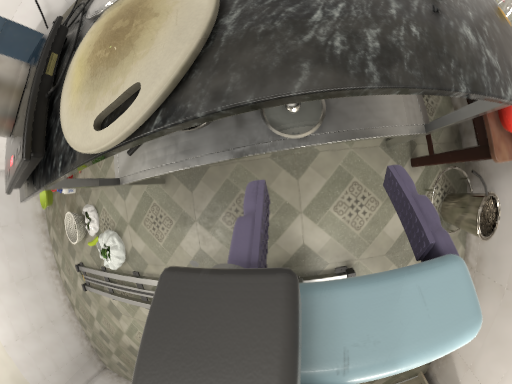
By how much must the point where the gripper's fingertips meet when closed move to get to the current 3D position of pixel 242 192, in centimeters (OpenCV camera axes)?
(-7.0, 0.4, 80.5)

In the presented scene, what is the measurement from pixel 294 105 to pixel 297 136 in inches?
3.45

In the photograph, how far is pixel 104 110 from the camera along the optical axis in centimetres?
16.3

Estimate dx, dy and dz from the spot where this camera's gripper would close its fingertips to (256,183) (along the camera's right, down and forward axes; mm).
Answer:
(-7, -3, -7)

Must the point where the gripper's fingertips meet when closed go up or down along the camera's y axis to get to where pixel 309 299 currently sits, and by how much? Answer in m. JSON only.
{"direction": "down", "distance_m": 0.031}

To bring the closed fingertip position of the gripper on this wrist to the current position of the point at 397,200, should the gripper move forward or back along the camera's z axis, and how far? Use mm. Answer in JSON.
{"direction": "back", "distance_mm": 29}

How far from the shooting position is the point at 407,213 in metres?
0.079

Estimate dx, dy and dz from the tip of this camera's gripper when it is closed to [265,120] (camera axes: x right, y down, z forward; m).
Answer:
(0.020, -0.203, 0.428)

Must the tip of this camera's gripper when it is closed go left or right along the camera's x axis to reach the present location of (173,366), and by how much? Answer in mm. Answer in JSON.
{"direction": "left", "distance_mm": 22}

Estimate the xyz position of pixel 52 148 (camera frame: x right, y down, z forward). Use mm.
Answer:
(-353, -75, 211)

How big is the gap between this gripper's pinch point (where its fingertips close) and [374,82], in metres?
0.121

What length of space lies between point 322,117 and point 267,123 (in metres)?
0.158

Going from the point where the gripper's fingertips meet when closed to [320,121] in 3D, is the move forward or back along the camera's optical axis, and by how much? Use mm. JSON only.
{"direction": "forward", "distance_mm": 398}

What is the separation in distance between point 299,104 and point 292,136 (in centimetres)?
9.2

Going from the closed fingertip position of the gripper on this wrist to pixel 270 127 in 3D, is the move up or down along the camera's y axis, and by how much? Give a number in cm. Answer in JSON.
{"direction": "up", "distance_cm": 18.1}

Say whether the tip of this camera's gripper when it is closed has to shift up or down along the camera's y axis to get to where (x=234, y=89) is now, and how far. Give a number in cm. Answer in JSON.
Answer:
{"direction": "up", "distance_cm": 8.0}

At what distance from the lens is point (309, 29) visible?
0.128 m

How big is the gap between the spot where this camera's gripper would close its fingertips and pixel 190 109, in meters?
0.098

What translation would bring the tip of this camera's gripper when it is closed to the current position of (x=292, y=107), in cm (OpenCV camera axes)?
(8.9, -22.2, 37.3)

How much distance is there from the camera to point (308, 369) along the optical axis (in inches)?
1.32
